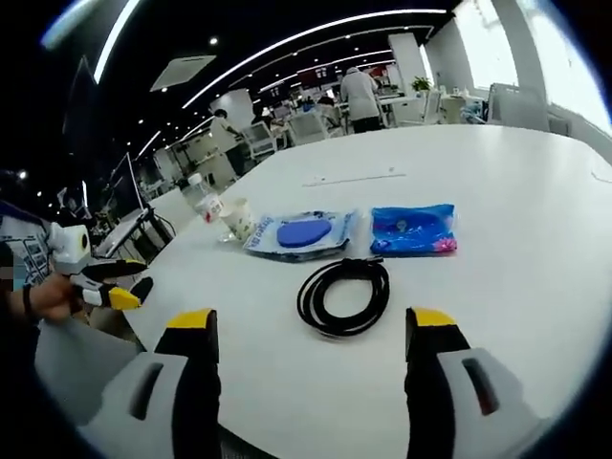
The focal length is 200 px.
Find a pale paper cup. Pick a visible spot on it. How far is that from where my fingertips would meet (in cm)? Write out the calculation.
Where the fingertips would meet: at (326, 308), depth ≈ 12.8 cm
Pale paper cup: at (236, 215), depth ≈ 38.6 cm
Ahead = object depth − fingertip depth = 38.6 − 12.8 = 25.8 cm
Right of the fingertips ≈ -15.6 cm
Down from the fingertips ≈ -7.7 cm
Straight-line distance = √(ahead² + right² + down²) = √(25.8² + (-15.6)² + (-7.7)²) = 31.1 cm
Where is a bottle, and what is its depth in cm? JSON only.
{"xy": [203, 198], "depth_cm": 40.7}
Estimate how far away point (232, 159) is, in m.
3.43
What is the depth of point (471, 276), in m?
0.19
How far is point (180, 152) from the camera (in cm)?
465.3
